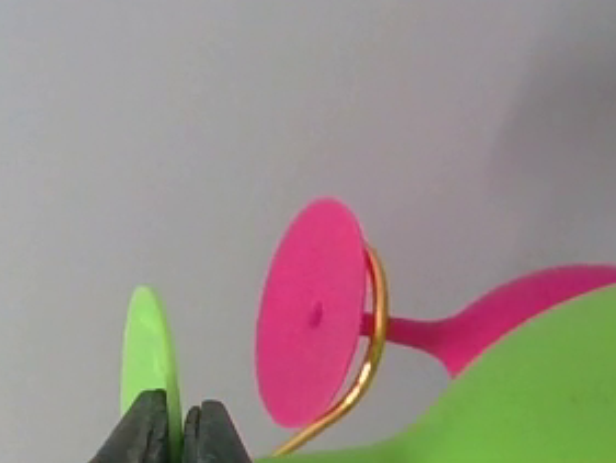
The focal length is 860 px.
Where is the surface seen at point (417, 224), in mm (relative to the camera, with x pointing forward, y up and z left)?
(422, 2, -51)

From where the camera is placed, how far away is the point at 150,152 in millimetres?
366

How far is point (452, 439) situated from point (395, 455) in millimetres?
12

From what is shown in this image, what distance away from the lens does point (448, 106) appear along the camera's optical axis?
0.396 m

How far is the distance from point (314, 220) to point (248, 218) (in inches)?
3.30

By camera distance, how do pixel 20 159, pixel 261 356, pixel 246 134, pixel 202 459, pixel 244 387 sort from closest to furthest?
pixel 202 459 → pixel 261 356 → pixel 20 159 → pixel 246 134 → pixel 244 387

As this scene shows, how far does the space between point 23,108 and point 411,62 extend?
0.163m

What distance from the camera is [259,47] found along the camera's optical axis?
0.359 meters

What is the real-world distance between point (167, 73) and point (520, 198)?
0.601ft

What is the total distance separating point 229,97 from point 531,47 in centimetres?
13.3

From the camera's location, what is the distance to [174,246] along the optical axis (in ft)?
1.281

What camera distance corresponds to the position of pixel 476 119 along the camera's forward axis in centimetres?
40.3

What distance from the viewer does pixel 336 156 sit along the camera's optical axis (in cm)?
39.3

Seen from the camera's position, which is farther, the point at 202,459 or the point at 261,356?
the point at 261,356

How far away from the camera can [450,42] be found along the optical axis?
38.0 centimetres

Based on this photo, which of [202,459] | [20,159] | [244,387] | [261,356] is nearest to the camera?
[202,459]

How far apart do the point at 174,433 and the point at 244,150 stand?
0.868ft

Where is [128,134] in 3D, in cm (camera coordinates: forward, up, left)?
(36.0, 4.0, 7.5)

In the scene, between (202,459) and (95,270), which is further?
(95,270)

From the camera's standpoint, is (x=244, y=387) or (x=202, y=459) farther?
(x=244, y=387)

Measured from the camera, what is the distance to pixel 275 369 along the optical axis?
311 millimetres

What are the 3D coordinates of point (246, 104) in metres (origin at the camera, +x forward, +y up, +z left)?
(0.368, 0.053, 0.027)

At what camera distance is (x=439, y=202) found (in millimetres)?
419
